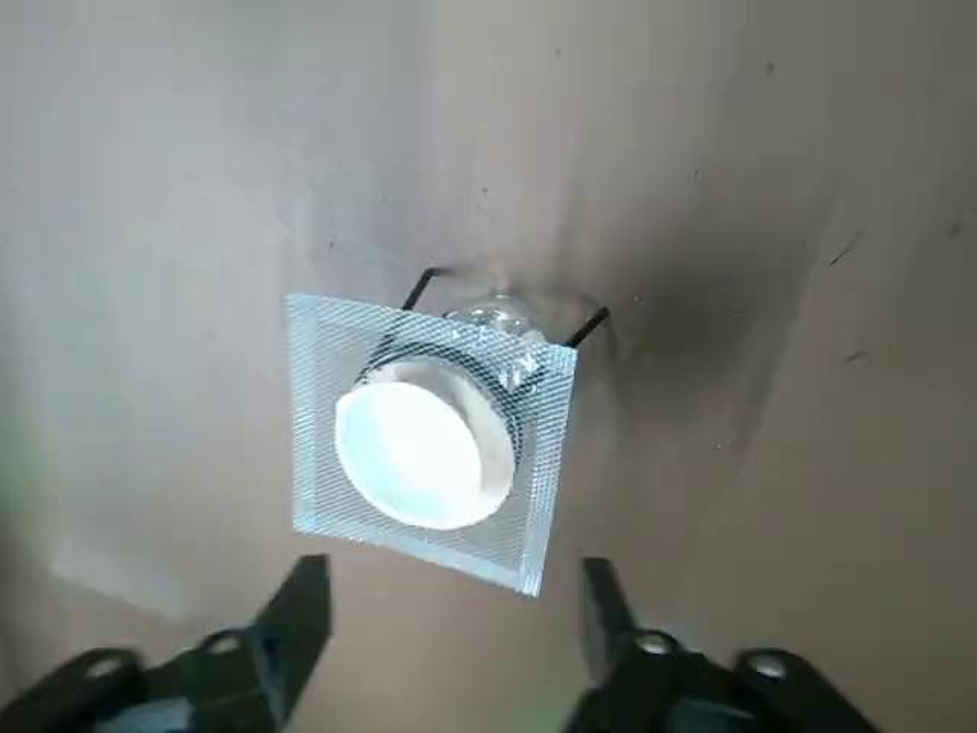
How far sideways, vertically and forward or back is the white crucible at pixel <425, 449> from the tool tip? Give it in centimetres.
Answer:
left 1.9 centimeters, up 1.1 centimeters and forward 9.0 centimeters
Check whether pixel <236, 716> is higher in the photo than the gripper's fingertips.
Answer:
no
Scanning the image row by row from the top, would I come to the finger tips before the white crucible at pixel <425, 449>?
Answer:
no
